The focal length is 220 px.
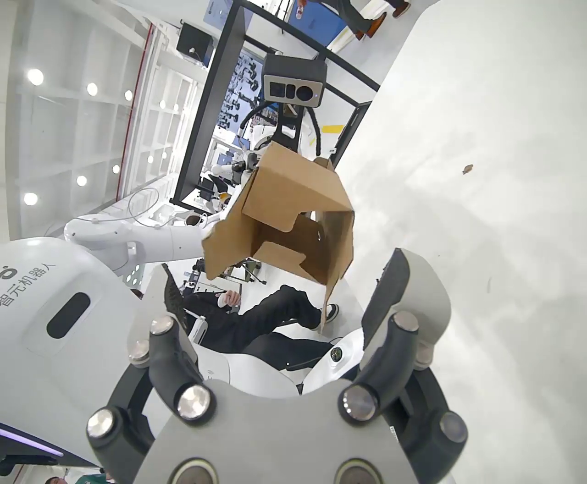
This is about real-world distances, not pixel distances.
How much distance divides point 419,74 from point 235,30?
0.677m

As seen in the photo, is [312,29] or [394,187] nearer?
[394,187]

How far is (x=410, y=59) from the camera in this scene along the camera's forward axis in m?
0.474

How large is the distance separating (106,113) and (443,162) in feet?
17.780

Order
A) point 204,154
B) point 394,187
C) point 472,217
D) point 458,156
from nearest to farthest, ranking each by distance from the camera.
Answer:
point 472,217
point 458,156
point 394,187
point 204,154

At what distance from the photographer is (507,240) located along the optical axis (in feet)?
0.672

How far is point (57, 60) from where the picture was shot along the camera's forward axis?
8.781 feet

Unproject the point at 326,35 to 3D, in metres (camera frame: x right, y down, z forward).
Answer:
(0.711, -3.226, 3.152)

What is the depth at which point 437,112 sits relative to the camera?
1.143 feet

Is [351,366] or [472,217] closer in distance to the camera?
[472,217]

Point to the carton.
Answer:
(294, 184)

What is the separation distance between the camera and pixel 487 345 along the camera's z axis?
193mm

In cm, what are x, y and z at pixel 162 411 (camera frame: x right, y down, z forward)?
(-16.1, 22.8, 30.5)

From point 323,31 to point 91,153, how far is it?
14.550ft

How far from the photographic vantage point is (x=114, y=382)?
0.281 m

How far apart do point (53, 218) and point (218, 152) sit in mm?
2926

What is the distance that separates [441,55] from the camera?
0.379 m

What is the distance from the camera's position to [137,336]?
0.265 ft
